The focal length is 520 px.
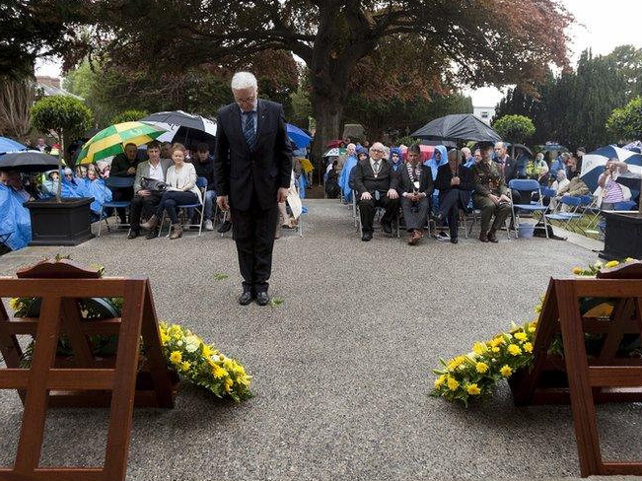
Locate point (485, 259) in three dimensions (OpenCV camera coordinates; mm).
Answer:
(2218, 262, 7340)

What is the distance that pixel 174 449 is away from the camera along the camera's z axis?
2.40 metres

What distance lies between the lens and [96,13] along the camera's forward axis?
1451cm

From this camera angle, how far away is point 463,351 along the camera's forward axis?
3822mm

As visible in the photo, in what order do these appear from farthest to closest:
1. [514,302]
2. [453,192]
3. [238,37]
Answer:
[238,37] > [453,192] > [514,302]

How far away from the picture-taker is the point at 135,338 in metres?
2.05

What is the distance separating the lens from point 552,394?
2.93 metres

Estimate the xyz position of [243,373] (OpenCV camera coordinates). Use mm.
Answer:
(-442, 746, 2889)

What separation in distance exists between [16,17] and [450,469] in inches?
704

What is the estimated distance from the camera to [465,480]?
222 cm

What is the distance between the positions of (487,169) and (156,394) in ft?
25.6

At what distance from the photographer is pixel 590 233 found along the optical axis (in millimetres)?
10550

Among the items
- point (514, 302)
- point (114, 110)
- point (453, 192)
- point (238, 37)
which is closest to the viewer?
point (514, 302)

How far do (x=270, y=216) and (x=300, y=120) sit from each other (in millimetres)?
40372

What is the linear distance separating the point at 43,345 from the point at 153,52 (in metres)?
17.5

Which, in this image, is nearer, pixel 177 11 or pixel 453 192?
pixel 453 192

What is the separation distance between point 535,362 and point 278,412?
1.34 m

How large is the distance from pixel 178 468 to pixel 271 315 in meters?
2.29

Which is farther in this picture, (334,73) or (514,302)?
(334,73)

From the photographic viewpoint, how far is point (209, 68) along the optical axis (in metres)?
21.2

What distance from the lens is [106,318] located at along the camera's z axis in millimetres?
2445

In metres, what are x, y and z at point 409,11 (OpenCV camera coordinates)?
(2.78, -7.32, 16.95)

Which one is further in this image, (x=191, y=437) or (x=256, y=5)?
(x=256, y=5)
